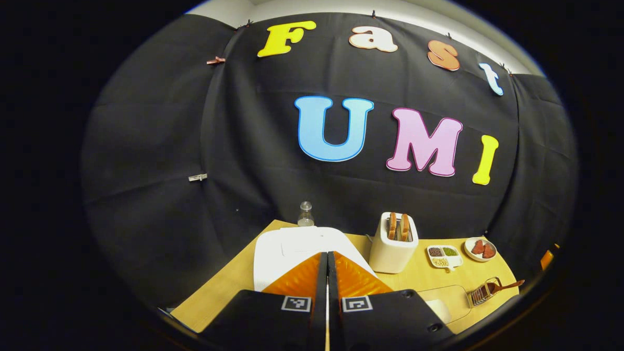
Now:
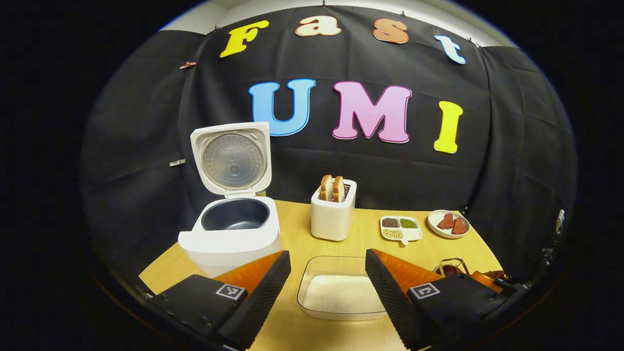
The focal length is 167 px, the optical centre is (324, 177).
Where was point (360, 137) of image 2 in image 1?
[412, 169]
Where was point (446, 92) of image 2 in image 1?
[486, 124]
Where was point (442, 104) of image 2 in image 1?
[483, 138]
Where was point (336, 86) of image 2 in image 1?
[395, 112]
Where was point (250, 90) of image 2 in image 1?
[297, 103]
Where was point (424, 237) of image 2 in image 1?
[464, 263]
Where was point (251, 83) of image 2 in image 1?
[298, 94]
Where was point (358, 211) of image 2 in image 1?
hidden
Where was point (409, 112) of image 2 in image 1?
[458, 146]
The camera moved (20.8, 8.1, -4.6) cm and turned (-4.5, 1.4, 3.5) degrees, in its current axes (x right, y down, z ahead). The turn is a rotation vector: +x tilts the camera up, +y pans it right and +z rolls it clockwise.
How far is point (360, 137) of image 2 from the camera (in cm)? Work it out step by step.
Match in image 1: (412, 169)
Lens distortion: too large to triangulate
Depth ~ 70.5 cm
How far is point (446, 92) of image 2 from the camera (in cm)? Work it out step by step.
Match in image 1: (486, 124)
Lens distortion: too large to triangulate
Depth ~ 54.3 cm
